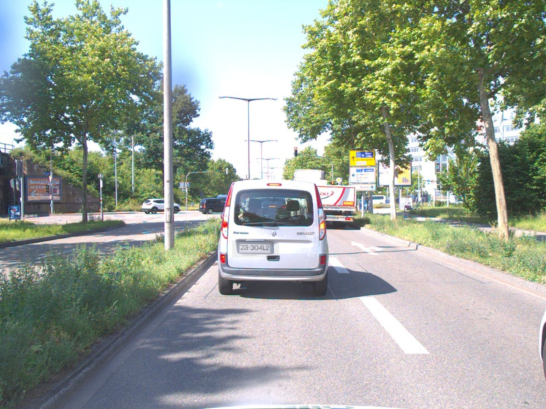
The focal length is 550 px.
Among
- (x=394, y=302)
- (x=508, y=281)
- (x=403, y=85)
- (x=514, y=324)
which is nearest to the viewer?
(x=514, y=324)

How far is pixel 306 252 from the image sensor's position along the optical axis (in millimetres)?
8080

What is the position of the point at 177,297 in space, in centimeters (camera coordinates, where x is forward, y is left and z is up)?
(855, 147, -136)

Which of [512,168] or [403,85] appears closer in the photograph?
[403,85]

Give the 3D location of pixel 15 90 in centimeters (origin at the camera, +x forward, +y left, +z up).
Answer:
(3179, 1474, 621)

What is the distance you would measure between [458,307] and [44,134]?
3220 centimetres

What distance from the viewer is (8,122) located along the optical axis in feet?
102

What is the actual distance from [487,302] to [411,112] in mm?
19793

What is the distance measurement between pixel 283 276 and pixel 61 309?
12.3 feet

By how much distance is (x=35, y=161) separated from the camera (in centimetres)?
6413

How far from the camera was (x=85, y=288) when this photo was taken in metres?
6.14

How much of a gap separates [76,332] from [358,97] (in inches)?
1092

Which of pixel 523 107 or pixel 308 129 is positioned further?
pixel 308 129

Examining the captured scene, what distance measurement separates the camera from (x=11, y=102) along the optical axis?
106ft

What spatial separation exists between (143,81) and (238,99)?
58.3ft

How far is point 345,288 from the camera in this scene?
9726mm

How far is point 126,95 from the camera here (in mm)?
30430

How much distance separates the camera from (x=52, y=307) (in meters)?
4.73

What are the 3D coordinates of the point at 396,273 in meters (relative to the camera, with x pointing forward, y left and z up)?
(11.61, -2.61, -1.40)

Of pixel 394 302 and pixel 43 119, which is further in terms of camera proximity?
pixel 43 119

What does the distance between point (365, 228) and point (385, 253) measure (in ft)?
39.7

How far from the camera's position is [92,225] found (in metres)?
31.7

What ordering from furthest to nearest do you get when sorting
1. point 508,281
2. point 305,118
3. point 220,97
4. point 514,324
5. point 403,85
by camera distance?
1. point 220,97
2. point 305,118
3. point 403,85
4. point 508,281
5. point 514,324
